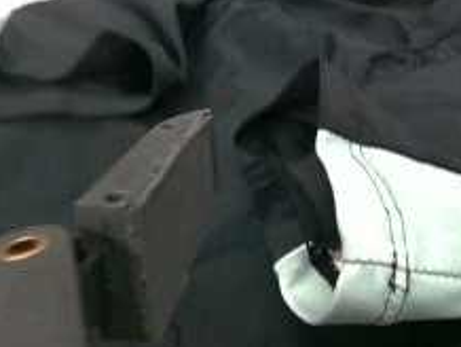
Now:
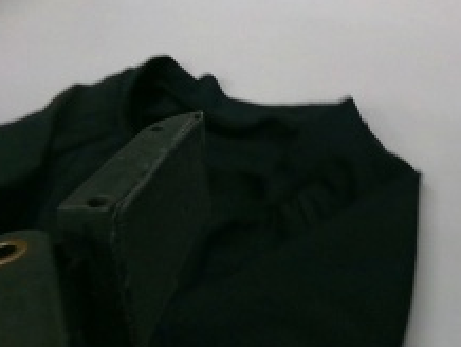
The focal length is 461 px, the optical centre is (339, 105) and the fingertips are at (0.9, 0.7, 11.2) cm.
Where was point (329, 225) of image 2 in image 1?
out of view
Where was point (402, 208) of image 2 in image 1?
out of view
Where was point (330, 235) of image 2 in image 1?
out of view
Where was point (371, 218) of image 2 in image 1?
out of view
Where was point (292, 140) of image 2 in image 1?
[431, 3]
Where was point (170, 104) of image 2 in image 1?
out of view
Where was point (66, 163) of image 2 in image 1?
[222, 5]
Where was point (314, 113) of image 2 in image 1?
out of view
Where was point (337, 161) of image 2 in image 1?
out of view
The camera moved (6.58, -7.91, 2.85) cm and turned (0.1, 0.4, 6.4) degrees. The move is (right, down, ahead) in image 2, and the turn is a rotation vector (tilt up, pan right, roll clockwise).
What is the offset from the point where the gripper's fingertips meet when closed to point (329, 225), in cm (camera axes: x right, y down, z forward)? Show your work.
In image 1: out of view, so can't triangulate
Depth ≈ 19.1 cm
Right of the camera = (x - centre x) · depth / focal length = (329 - 339) · 19.1 / 461 = -0.4 cm
Down from the camera = (y - centre y) · depth / focal length = (225 - 105) · 19.1 / 461 = 5.0 cm
Offset = (right, down, depth) - fingertips = (-0.4, 5.0, 19.1) - (0.9, 0.7, 11.2) = (-1.3, 4.3, 7.9) cm
Would closing now pinch that exact spot? no
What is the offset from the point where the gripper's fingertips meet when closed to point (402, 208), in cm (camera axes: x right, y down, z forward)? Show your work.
In image 1: out of view, so can't triangulate
Depth ≈ 19.8 cm
Right of the camera = (x - centre x) · depth / focal length = (402 - 339) · 19.8 / 461 = 2.7 cm
Down from the camera = (y - centre y) · depth / focal length = (208 - 105) · 19.8 / 461 = 4.4 cm
Offset = (right, down, depth) - fingertips = (2.7, 4.4, 19.8) - (0.9, 0.7, 11.2) = (1.8, 3.7, 8.6) cm
Would closing now pinch that exact spot? no
